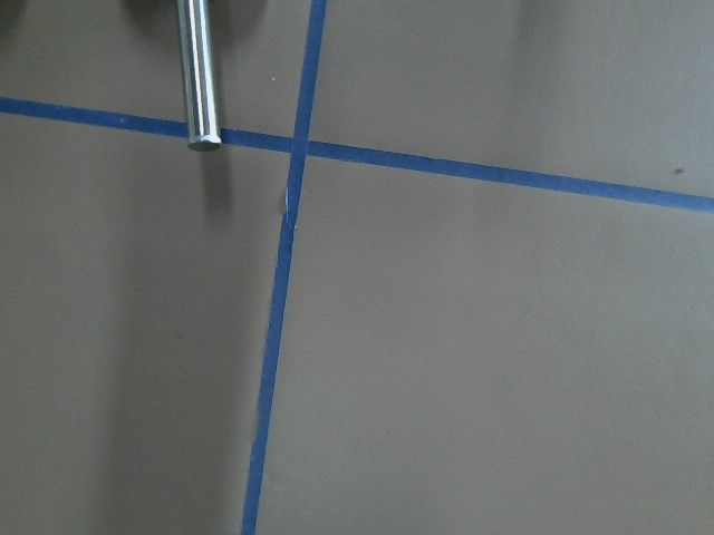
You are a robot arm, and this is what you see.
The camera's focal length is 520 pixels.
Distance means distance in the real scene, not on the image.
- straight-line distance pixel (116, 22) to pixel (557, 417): 39.9 centimetres
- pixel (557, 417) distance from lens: 35.8 centimetres
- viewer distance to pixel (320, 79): 34.4 centimetres
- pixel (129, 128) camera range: 34.2 centimetres
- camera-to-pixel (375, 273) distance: 35.1 centimetres
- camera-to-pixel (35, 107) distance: 34.0 centimetres
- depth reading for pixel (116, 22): 33.9 centimetres
